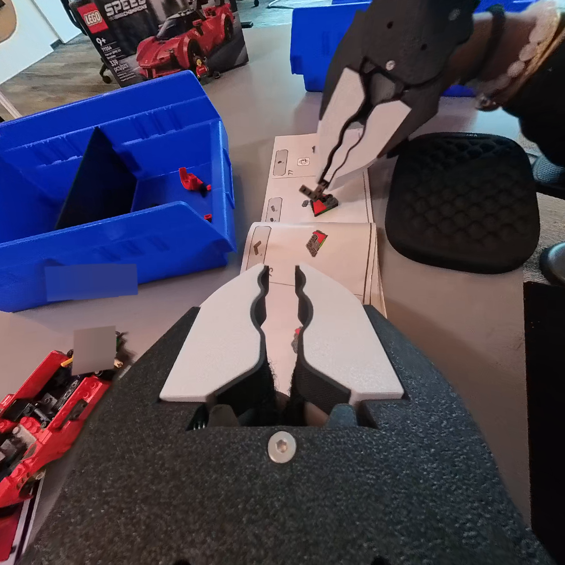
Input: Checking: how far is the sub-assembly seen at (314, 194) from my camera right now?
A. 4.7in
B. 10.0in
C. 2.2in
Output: B
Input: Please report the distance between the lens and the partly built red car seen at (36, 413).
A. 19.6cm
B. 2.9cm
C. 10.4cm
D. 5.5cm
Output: A
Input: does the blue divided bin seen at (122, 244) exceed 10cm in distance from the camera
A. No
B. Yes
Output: B
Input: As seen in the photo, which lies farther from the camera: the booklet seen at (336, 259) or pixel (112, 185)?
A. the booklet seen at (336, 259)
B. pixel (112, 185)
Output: B
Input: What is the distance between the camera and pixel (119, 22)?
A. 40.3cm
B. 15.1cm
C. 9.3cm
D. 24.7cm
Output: A
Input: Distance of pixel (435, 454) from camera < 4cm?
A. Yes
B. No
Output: B
